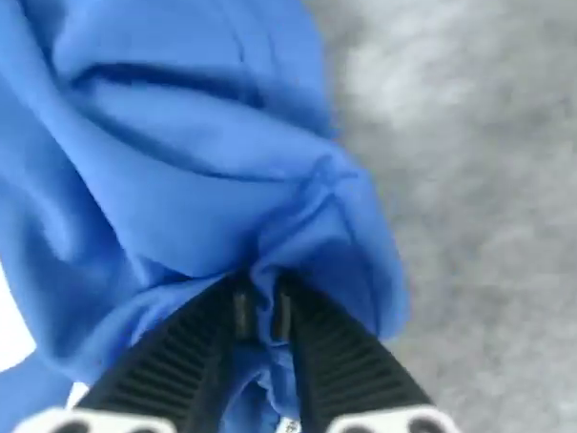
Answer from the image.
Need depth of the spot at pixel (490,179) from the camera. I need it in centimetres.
13.3 cm
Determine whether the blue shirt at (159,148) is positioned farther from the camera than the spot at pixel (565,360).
nope
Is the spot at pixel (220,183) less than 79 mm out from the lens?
nope
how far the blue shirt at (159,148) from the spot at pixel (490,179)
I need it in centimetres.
9.8 cm
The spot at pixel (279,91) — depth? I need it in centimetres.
11.9 cm
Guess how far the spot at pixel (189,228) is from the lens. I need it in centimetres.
12.4 cm
